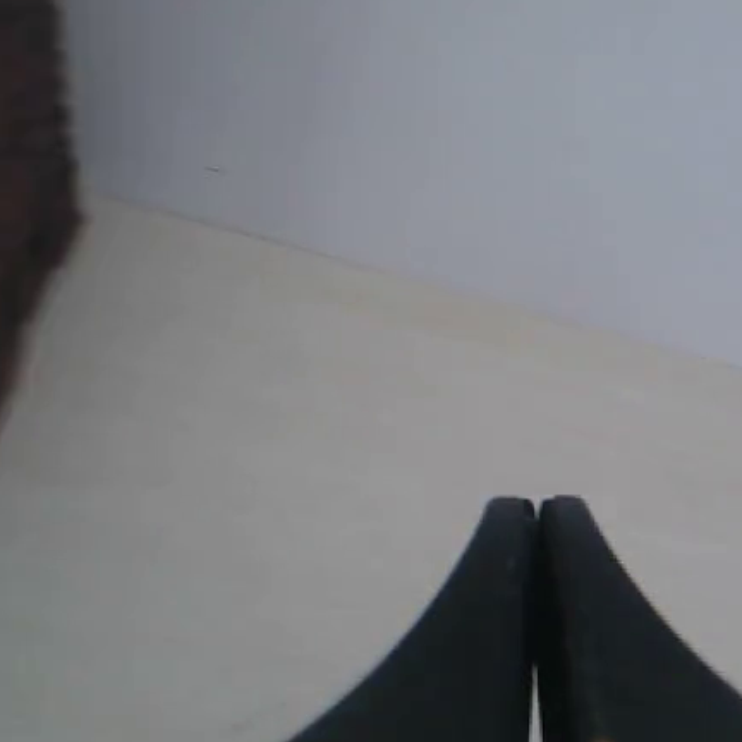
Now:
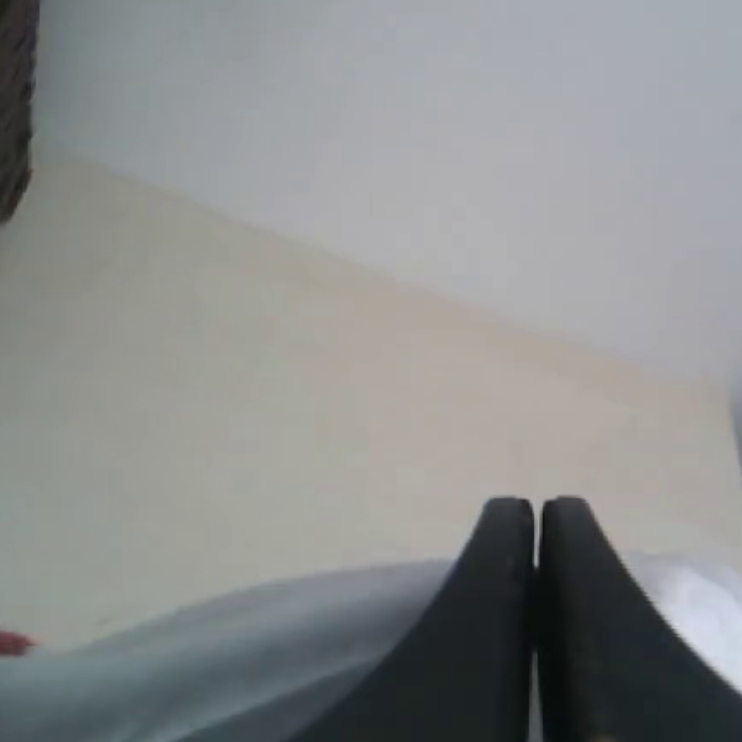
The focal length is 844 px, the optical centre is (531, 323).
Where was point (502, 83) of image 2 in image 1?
[635, 27]
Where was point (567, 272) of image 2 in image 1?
[714, 263]
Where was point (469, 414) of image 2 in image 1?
[617, 441]
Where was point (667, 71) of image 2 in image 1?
out of view
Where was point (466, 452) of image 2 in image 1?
[621, 486]
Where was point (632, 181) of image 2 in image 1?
out of view
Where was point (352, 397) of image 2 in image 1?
[481, 428]
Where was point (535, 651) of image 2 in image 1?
on the gripper
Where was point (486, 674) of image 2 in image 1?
on the gripper
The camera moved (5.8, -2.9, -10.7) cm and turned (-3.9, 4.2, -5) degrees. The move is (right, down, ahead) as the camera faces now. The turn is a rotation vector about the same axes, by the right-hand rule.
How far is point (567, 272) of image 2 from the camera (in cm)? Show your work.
Same point in image 1: (714, 263)
Lens distortion: small
With the camera's turn undone = (714, 263) rotated by (3.9, -4.2, 5) degrees = (658, 220)
Disparity in x = 658 - 567 = 91 px
Pixels from centre = 658 - 531 = 127 px
Depth = (focal length * move right - pixels from centre * move ahead) / disparity = (844 * 5.8 - 127 * (-10.7)) / 91 = (4895.2 - (-1358.9)) / 91 = 6254.1 / 91 = 68.7 cm
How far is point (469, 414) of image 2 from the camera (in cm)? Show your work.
Same point in image 1: (617, 441)
Lens distortion: small
With the camera's turn undone = (617, 441) rotated by (3.9, -4.2, 5) degrees = (547, 387)
Disparity in x = 547 - 469 = 78 px
Pixels from centre = 547 - 531 = 16 px
Depth = (focal length * move right - pixels from centre * move ahead) / disparity = (844 * 5.8 - 16 * (-10.7)) / 78 = (4895.2 - (-171.2)) / 78 = 5066.4 / 78 = 65.0 cm
